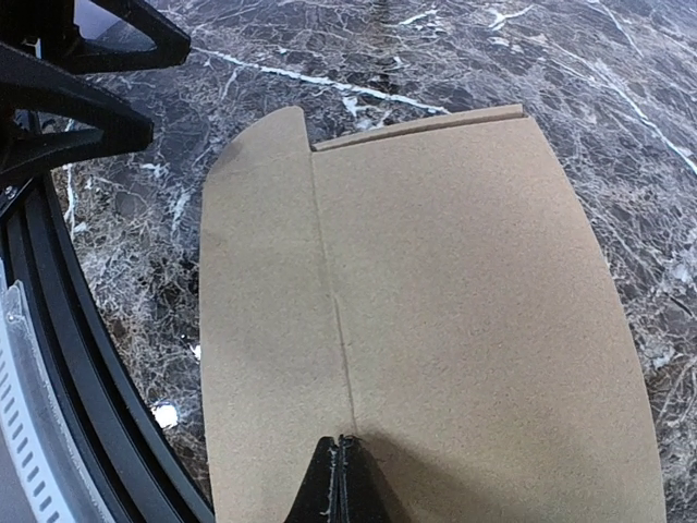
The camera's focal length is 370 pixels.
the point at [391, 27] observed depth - 253 mm
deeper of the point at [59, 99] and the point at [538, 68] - the point at [538, 68]
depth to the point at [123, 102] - 98 mm
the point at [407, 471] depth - 95 mm
